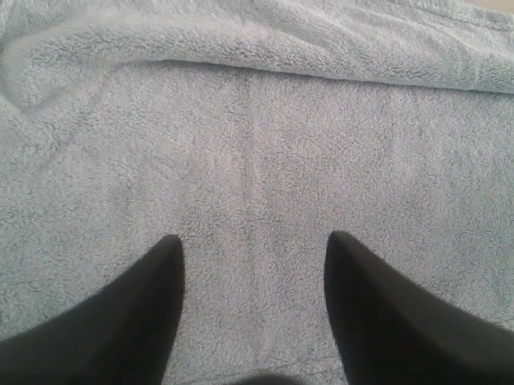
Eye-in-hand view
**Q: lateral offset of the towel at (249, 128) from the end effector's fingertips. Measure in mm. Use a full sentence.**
The left/right gap between the gripper fingers and the towel measures 5 millimeters left.

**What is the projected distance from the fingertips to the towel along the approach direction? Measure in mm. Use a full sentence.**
The approach depth from the fingertips to the towel is about 131 millimeters.

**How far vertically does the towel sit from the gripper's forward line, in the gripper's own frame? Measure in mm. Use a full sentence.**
The TCP, moving up or down in the tool frame to center on the towel, needs to go 15 millimeters up.

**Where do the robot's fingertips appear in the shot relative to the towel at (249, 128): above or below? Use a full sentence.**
The robot's fingertips appear below the towel at (249, 128) in the shot.

